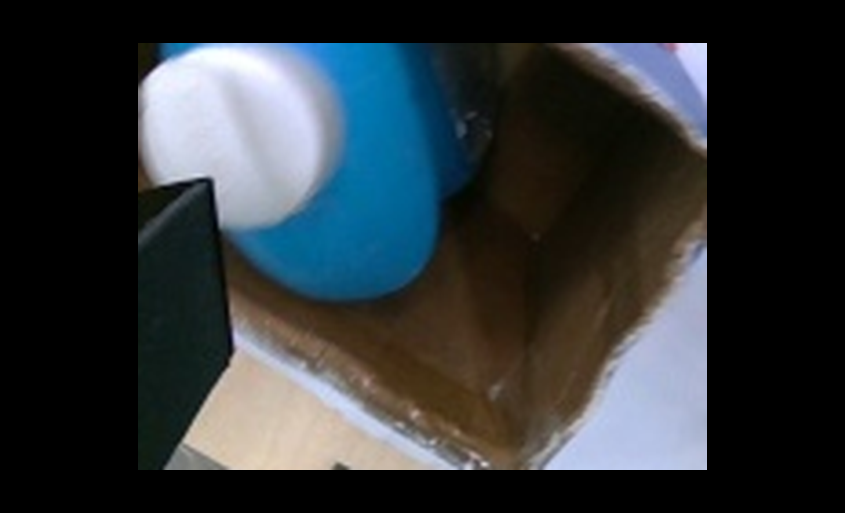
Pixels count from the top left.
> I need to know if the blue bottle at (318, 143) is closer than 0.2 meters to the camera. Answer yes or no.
yes
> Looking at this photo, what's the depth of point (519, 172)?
0.33 meters
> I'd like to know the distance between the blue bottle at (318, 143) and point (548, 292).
0.14 meters
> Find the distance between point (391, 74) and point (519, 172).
0.18 meters
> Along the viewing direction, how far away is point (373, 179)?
0.16 meters
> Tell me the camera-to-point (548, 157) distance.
0.33 meters
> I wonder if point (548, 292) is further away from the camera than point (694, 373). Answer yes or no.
no
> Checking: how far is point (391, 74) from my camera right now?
0.16 meters
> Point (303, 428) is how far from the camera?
0.42 meters
